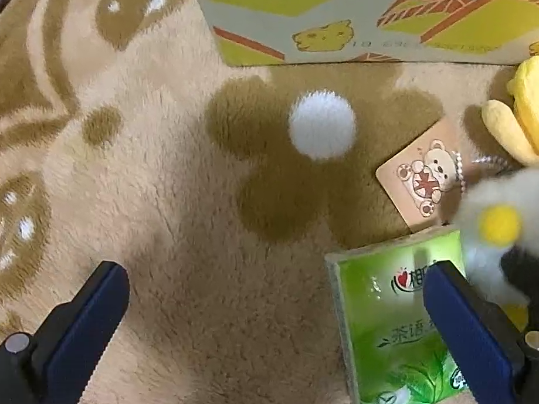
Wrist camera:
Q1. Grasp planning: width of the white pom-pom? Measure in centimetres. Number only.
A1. 3.3

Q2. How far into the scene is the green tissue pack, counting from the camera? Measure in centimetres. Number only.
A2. 11.6

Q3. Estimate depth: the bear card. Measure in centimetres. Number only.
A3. 15.9

